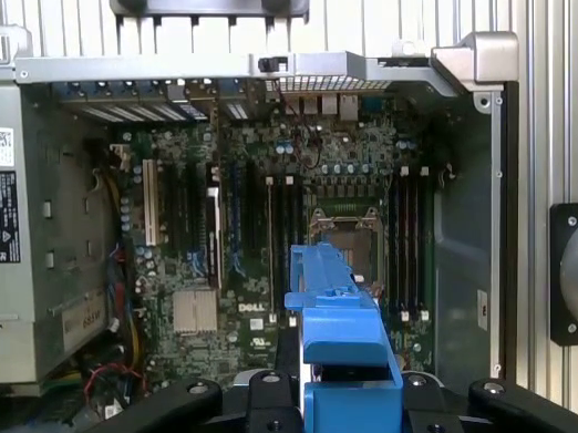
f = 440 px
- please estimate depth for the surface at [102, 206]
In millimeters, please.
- 424 millimeters
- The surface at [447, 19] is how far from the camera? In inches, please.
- 18.1 inches
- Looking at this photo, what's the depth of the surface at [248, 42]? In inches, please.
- 18.1 inches
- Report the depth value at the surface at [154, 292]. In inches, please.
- 17.9 inches
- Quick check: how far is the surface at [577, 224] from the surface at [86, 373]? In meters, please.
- 0.521 meters
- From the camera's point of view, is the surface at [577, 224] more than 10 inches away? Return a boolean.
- true
